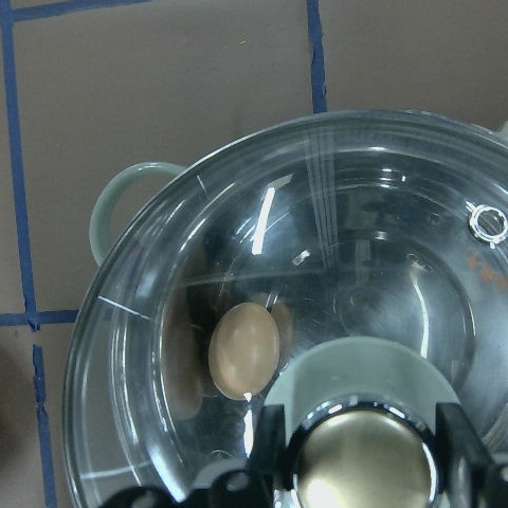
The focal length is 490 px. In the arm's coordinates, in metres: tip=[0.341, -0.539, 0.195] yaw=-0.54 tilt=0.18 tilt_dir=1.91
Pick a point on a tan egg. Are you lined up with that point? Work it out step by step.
Tan egg: pixel (243, 348)
Going straight down, the gripper lands at: (360, 434)
Offset right in the picture ≈ -0.074 m
Offset up in the picture ≈ 0.008 m
Picture right, in the arm's axes = (cos(yaw), sin(yaw)) = (cos(-0.54), sin(-0.54)) = (0.858, -0.514)
Picture up, in the arm's axes = (-sin(yaw), cos(yaw)) = (0.514, 0.858)
Move = offset right × picture right + offset up × picture up = -0.074 × (0.858, -0.514) + 0.008 × (0.514, 0.858) = (-0.059, 0.045) m
Target = tip + move = (0.341, -0.539) + (-0.059, 0.045) = (0.282, -0.494) m
Distance to move = √((-0.059)² + 0.045²) = 0.074 m
Lined up (within 0.02 m)? 0.074 ≥ 0.02, so no
